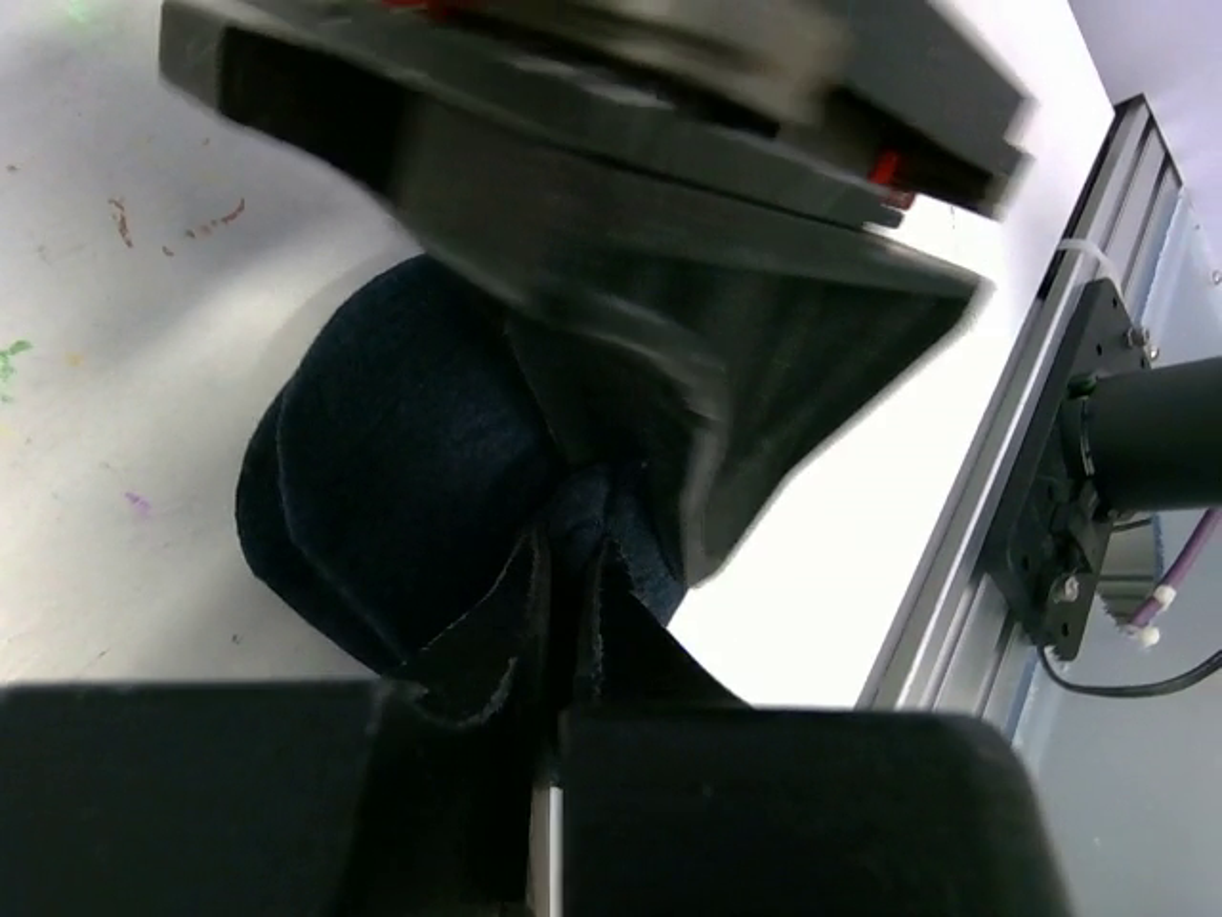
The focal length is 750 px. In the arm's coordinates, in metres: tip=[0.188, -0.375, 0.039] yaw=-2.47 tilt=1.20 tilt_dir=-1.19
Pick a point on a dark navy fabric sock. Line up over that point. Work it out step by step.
Dark navy fabric sock: pixel (401, 467)
Spot straight below the gripper: (578, 552)
Offset right in the picture: about -0.032 m
Offset up in the picture: about 0.016 m
Picture right, in the arm's axes = (cos(yaw), sin(yaw)) = (cos(-2.47), sin(-2.47)) = (-0.783, -0.622)
Picture up, in the arm's axes = (-sin(yaw), cos(yaw)) = (0.622, -0.783)
Move = offset right * picture right + offset up * picture up = -0.032 * (-0.783, -0.622) + 0.016 * (0.622, -0.783) = (0.035, 0.007) m
Target = tip + move = (0.188, -0.375) + (0.035, 0.007) = (0.223, -0.368) m
Distance to move = sqrt(0.035^2 + 0.007^2) = 0.036 m
Lined up before the move (within 0.02 m)? 0.036 >= 0.02, so no
